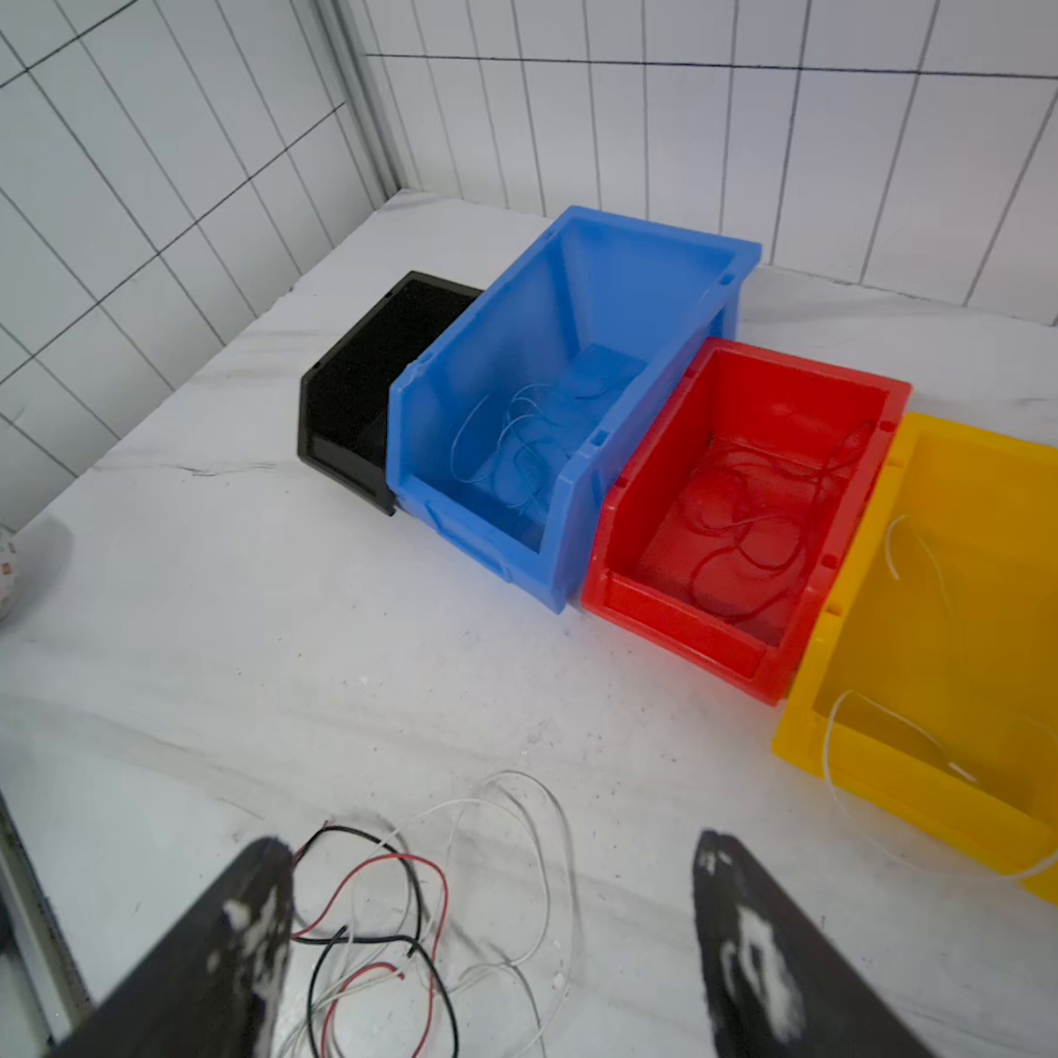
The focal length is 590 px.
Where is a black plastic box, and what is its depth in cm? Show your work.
Location: (349, 395)
Edge pixels: (335, 479), (416, 272)
Apparent span = sqrt((416 - 335)**2 + (479 - 272)**2) = 222 px
Actual span ~ 18.8 cm
Depth = focal length * actual span / apparent span = 590 * 18.8 / 222 = 50.0 cm
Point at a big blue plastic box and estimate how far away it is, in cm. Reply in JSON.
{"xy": [459, 513], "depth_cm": 39.9}
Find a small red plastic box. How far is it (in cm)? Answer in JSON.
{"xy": [680, 623], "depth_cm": 33.3}
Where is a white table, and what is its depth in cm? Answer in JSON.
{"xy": [266, 659], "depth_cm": 44.4}
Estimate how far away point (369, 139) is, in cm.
78.1
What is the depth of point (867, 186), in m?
0.459
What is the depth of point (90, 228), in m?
0.599
